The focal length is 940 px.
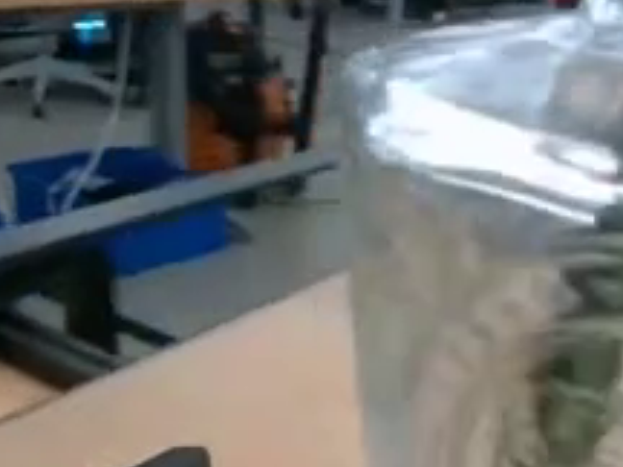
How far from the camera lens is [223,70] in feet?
10.306

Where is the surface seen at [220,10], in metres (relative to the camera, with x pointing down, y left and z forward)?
(-0.718, 0.277, 3.191)

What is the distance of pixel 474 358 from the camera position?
7.4 cm

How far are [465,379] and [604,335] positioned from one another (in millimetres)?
14

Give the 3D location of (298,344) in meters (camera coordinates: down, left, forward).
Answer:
(0.024, 0.002, 0.202)

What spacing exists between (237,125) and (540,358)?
3116 millimetres

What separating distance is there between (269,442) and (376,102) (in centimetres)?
9.6

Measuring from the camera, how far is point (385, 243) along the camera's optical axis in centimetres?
7.9

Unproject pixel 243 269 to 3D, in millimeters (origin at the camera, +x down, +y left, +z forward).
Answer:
(109, 184, 2751)

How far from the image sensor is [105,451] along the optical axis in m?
0.162

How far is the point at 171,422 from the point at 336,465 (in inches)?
1.27

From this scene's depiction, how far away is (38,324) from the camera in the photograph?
1.633 feet

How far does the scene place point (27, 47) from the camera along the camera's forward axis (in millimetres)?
4343

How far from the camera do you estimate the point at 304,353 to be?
0.198 m

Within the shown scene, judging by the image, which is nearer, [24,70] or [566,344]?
[566,344]

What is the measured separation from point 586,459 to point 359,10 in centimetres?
575.7

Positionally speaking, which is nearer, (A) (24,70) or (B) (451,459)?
(B) (451,459)

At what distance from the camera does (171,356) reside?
19.6cm

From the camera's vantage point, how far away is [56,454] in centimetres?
16.2
